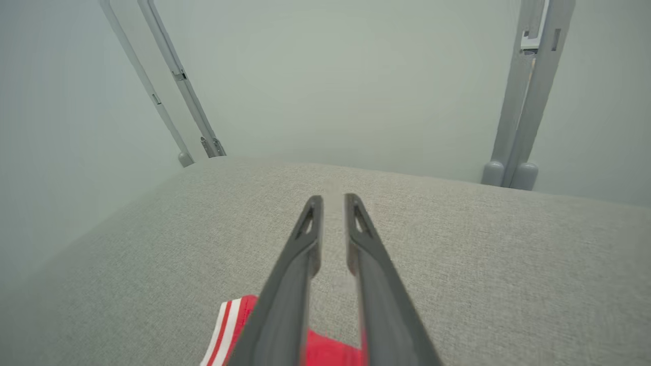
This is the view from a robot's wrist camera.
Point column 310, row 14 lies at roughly 57.1 centimetres from the camera.
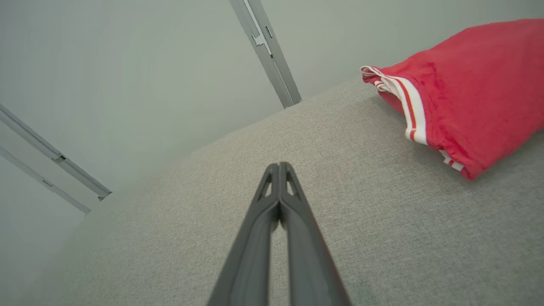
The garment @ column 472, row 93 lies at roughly 18.3 centimetres from the camera.
